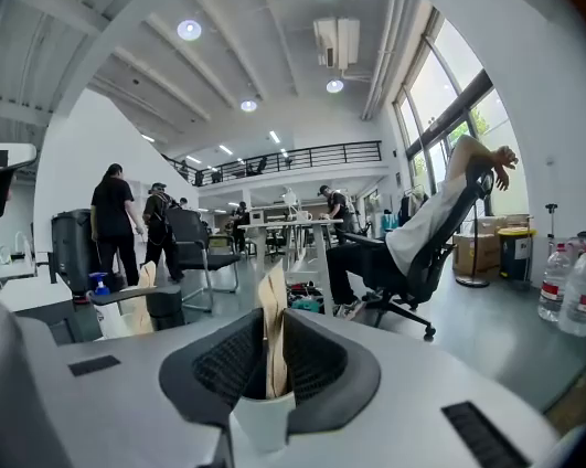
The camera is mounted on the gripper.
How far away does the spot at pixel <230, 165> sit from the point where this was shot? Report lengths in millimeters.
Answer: I'd estimate 5720 mm.
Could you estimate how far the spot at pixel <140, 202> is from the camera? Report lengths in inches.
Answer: 101.0 in.
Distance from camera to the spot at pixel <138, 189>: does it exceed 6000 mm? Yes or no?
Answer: No.
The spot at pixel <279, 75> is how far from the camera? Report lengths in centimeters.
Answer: Approximately 380.4 cm.
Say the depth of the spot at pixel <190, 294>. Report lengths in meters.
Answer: Its depth is about 1.563 m.
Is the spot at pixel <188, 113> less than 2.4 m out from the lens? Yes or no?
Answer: No.
